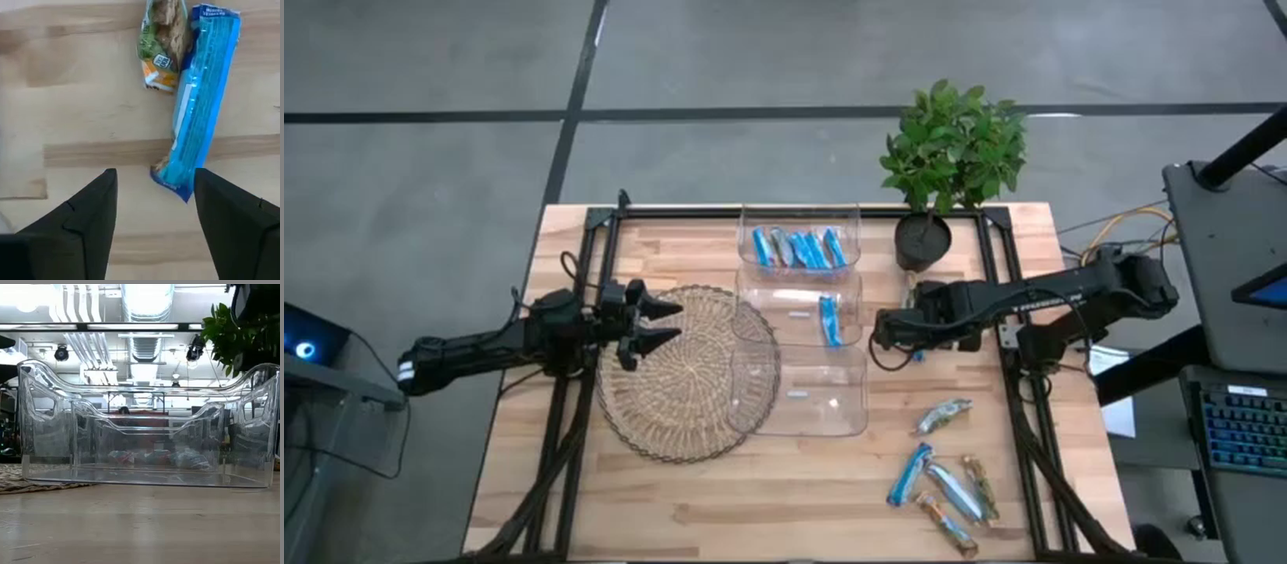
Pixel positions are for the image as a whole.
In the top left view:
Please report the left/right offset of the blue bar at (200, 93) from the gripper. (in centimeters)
right by 2.9 centimeters
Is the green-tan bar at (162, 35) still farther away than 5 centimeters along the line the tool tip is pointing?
yes
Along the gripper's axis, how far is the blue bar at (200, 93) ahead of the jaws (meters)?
approx. 0.065 meters
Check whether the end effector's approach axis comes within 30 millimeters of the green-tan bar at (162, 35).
no
